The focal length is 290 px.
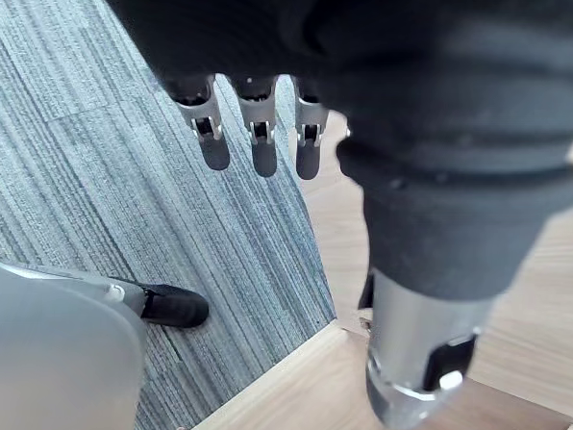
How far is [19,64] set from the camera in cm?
48.7

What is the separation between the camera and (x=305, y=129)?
15.7 centimetres

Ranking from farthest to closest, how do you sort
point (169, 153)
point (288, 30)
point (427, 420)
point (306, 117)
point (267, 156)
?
point (169, 153) > point (427, 420) > point (267, 156) > point (306, 117) > point (288, 30)

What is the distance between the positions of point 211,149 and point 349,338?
533 millimetres

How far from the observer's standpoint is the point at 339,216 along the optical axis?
1.666 ft

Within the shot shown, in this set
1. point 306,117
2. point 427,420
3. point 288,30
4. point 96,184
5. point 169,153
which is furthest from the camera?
point 169,153

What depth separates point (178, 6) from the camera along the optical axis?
57 mm

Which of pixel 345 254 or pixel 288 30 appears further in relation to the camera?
pixel 345 254

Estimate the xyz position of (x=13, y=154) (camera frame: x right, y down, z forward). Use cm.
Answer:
(-42.2, -9.3, 47.0)

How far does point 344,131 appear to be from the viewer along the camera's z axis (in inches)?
17.23

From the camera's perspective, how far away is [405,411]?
0.212 ft

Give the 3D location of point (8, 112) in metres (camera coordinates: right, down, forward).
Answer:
(-0.433, -0.160, 0.474)

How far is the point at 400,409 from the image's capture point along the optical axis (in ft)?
0.213

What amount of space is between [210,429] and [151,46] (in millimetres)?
606

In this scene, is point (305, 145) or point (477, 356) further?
point (477, 356)

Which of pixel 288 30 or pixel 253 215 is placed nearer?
pixel 288 30

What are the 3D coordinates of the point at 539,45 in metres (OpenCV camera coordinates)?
(0.029, -0.020, 0.034)

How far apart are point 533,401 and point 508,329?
7.9 centimetres

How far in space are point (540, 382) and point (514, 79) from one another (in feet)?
1.218

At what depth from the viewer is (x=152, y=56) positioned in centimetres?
7.3

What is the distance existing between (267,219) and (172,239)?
191mm

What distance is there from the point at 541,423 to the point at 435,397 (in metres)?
0.369

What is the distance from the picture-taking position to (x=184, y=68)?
0.072m
